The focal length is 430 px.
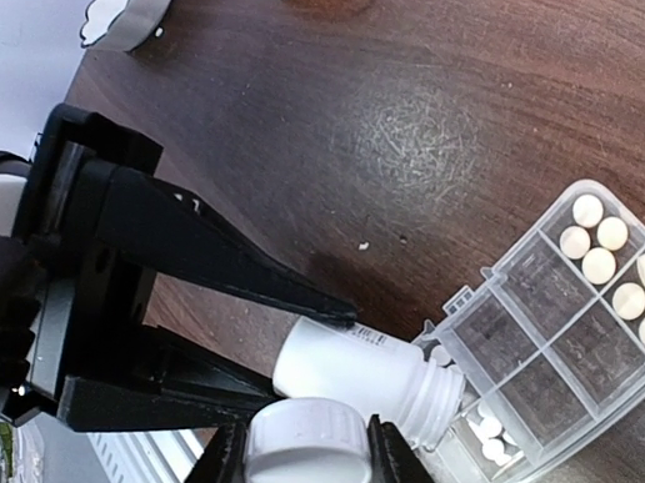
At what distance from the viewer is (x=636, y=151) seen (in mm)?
122

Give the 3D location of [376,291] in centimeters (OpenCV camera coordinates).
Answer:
(2.3, 2.1, 17.9)

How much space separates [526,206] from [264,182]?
13.7 cm

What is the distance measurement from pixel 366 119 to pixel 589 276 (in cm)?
12.0

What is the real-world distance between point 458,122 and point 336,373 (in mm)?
113

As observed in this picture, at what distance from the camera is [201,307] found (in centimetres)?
24.3

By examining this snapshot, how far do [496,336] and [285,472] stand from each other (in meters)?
0.097

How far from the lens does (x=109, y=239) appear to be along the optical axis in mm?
100

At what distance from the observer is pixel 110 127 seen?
11.2cm

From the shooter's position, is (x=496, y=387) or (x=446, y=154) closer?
(x=496, y=387)

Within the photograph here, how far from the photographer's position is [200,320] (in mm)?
242

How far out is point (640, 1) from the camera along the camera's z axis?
0.120 meters

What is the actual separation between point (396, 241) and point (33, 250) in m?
0.136

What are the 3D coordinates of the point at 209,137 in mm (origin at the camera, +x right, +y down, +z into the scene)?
(-73, -67, 263)

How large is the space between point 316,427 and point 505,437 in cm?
9.1

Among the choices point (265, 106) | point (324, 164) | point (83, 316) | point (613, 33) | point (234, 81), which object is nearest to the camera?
point (83, 316)

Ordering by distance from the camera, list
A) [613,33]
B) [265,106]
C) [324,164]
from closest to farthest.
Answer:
[613,33], [324,164], [265,106]

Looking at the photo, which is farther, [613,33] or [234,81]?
[234,81]

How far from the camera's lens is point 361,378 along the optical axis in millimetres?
117

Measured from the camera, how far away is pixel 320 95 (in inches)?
8.35

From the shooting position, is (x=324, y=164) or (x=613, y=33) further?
(x=324, y=164)

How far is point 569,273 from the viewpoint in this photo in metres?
0.132

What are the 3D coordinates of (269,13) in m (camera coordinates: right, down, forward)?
(-0.034, -0.150, 0.249)
